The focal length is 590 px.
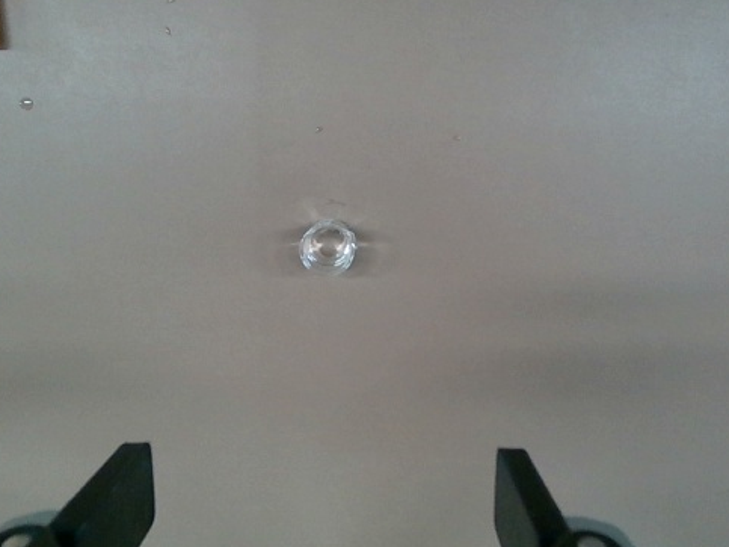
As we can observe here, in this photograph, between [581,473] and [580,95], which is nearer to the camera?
[580,95]

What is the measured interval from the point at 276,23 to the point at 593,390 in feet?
1.597

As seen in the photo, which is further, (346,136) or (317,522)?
(317,522)

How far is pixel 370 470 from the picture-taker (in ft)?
2.082

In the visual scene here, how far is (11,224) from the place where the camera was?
0.575m

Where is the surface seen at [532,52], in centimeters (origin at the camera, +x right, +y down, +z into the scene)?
(15.8, -20.9, 54.1)

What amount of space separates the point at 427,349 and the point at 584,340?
0.162 meters

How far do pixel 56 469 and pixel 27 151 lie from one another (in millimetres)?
336

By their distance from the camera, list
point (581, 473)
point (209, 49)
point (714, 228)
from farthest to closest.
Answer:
point (581, 473) > point (714, 228) > point (209, 49)

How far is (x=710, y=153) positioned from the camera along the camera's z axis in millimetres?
563

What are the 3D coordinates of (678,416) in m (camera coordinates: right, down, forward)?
(0.334, 0.151, 0.623)

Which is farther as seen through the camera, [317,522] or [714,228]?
[317,522]

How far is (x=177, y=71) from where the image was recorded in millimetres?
543

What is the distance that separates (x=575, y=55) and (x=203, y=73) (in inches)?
13.91

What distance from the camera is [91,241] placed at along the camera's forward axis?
1.899ft

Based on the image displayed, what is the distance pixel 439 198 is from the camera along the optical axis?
1.873 feet

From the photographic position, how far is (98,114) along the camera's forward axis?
551mm

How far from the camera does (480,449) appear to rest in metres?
0.630

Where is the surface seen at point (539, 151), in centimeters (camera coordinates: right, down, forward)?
(17.0, -11.8, 56.2)

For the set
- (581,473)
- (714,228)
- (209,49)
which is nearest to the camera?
(209,49)

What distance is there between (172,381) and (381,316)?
0.227 meters

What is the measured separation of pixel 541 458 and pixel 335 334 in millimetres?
259

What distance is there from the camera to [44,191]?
22.35 inches
